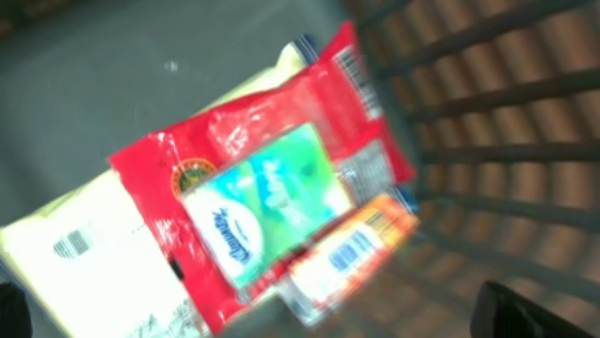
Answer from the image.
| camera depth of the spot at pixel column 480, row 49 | 0.223 m. |
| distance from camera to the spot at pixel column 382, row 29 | 0.272 m. |
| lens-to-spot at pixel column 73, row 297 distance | 0.229 m. |
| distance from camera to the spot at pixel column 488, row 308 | 0.095 m. |
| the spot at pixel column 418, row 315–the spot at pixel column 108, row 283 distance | 0.161 m. |
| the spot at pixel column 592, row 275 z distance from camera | 0.195 m. |
